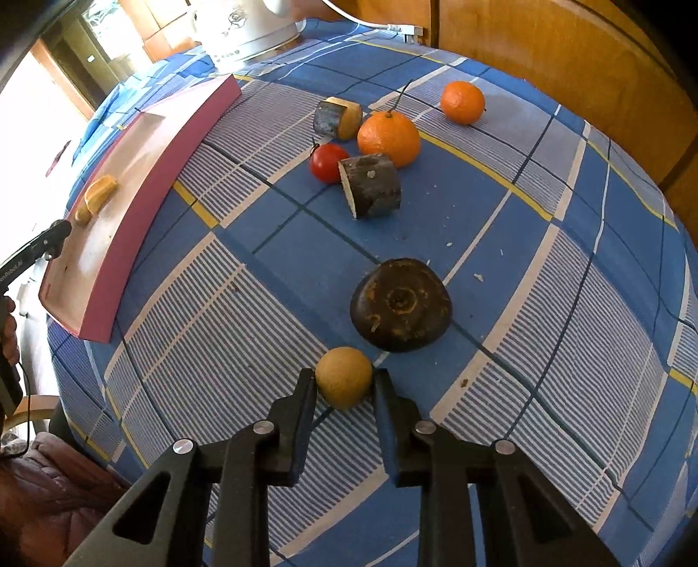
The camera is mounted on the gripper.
Query: Which object, point (320, 228) or the small tan round fruit at (343, 377), has more distance to the camera?
Result: point (320, 228)
Query: How far do you reckon point (408, 215) is from the red tomato at (327, 162) (cm)? Digits only.
Result: 5.7
Query: distance camera point (552, 252)
(in cm) Digits only.
Result: 12.8
Query: I'd like to know the distance between the small tan round fruit at (343, 377) and point (333, 344). (in cm) Digits only.
Result: 2.9
Query: How much distance separates the camera from the red tomato at (327, 162) (cm)? Digits only.
Result: 14.3
